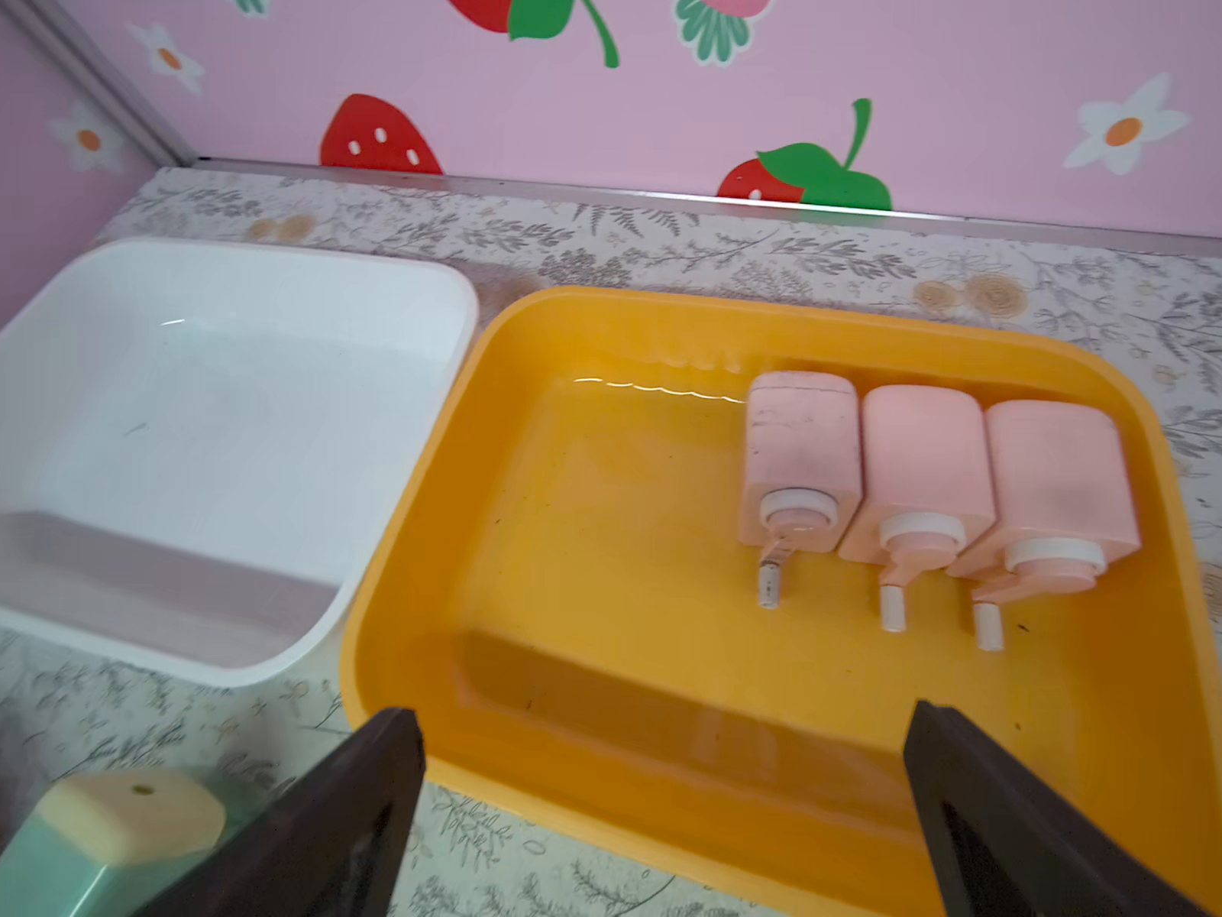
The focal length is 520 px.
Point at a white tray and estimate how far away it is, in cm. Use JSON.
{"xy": [215, 398], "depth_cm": 40.7}
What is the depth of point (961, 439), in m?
0.234
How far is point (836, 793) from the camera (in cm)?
24.7
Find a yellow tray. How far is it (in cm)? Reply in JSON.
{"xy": [612, 514], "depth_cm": 32.4}
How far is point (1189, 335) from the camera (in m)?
0.333
